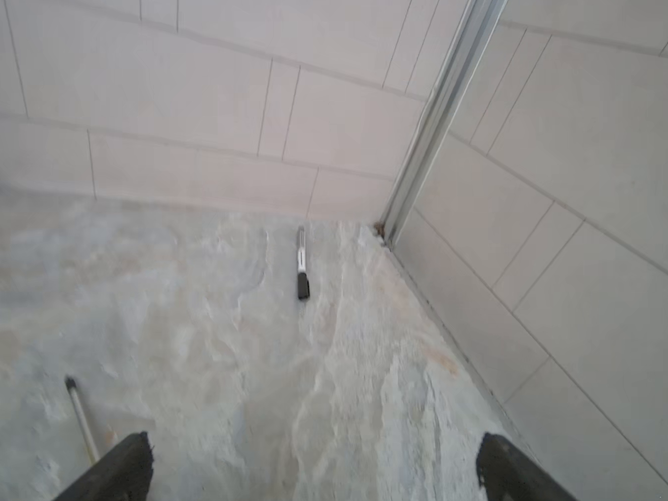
### Which is at less depth: the point at (x=310, y=131) or the point at (x=84, y=86)?
point at (x=84, y=86)

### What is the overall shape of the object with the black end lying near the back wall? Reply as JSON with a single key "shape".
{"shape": "long, thin cylinder"}

### What's the depth to the spot at pixel (x=81, y=420)? Answer in millimetres.
218

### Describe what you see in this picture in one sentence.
Two slim, pen-like objects lie on a marbled grey-white surface in front of pale walls with tile-like lines that meet at a corner with a metallic strip, and the dark tips of my gripper show at the bottom edge.

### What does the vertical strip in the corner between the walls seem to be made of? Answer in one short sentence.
It seems to be made of grey metal.

